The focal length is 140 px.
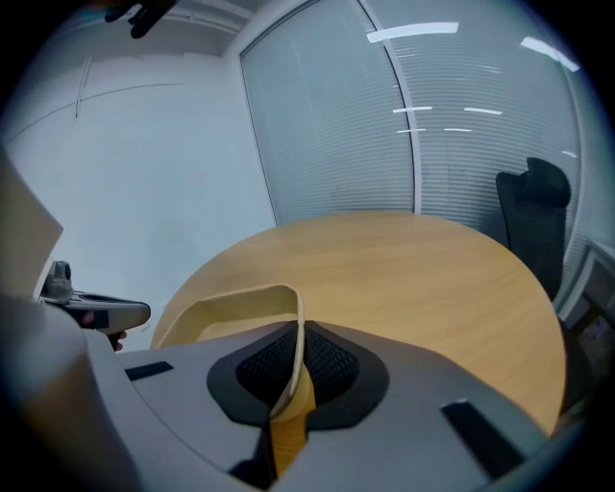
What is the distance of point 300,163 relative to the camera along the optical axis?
0.867 metres

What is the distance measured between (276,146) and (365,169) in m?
0.643

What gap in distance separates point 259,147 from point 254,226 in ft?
2.125

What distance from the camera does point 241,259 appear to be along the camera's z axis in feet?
1.397

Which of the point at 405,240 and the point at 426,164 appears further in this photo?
the point at 426,164

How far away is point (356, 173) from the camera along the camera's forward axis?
72.0cm

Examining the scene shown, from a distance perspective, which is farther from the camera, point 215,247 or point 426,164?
point 215,247

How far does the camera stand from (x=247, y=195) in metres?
1.114

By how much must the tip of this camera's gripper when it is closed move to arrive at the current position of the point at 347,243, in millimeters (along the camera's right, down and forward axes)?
(118, -66, 285)

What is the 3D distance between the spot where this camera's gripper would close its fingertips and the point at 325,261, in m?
0.224

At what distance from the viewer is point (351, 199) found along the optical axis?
80.3 cm

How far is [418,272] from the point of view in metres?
0.239

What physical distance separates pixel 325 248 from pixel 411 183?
60.3 centimetres

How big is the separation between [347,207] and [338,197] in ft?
0.257

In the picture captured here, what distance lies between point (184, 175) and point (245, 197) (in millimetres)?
489

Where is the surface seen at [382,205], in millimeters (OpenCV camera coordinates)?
(411, -235, 719)

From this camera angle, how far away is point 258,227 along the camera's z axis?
1.246 m

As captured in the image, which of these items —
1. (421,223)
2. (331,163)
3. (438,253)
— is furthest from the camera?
(331,163)

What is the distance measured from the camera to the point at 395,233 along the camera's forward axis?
1.284 ft

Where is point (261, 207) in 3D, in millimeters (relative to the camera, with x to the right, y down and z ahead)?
(-391, -356, 1193)

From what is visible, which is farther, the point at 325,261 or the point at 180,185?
the point at 180,185

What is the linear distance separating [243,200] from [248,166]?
0.280 meters

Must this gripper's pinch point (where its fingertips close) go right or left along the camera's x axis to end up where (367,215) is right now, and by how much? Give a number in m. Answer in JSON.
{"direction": "right", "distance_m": 0.281}

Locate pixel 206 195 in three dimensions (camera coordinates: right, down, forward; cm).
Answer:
(-73.7, -38.5, 89.9)

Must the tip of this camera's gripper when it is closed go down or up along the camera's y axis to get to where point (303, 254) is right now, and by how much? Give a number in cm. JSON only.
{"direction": "up", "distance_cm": 3.8}

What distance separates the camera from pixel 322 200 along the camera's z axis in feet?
2.974

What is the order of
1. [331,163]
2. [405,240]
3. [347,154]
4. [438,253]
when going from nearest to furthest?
[438,253] → [405,240] → [347,154] → [331,163]
